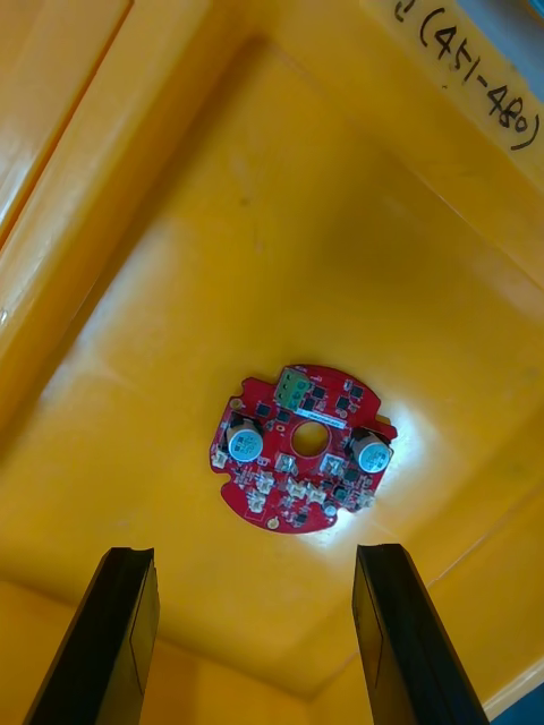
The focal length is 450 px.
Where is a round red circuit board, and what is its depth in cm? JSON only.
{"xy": [303, 449], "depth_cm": 22.5}
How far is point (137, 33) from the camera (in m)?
0.108
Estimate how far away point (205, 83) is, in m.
0.164
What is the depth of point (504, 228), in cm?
17.9
